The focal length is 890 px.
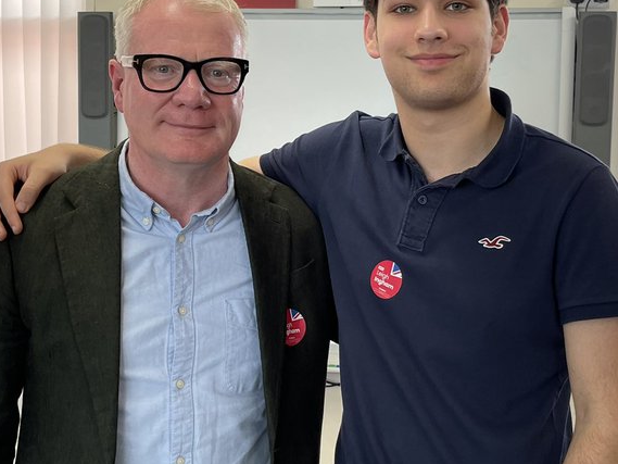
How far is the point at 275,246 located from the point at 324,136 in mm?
280

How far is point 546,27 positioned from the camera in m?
3.44

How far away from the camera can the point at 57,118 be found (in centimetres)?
395

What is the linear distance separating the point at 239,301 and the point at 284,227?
14cm

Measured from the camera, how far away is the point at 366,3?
1457 mm

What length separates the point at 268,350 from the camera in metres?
1.41

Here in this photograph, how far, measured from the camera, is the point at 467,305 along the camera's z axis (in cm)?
132

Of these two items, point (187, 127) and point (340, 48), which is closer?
point (187, 127)

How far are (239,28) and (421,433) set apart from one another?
707 millimetres

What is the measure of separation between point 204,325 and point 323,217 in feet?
0.92

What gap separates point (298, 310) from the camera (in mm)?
1472

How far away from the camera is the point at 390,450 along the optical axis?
4.47ft

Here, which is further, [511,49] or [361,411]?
[511,49]

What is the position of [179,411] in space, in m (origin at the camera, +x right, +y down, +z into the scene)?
(-0.20, 0.28, 1.39)

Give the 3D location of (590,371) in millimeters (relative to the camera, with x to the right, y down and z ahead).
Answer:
(412, 203, 1291)

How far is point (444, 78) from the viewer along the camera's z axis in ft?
4.34

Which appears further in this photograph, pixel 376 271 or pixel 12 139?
pixel 12 139

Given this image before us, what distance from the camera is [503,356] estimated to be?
1.32 m

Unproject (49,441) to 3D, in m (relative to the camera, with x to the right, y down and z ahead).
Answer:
(-0.40, 0.32, 1.41)

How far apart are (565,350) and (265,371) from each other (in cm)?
46

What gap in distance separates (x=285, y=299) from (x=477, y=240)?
1.08ft
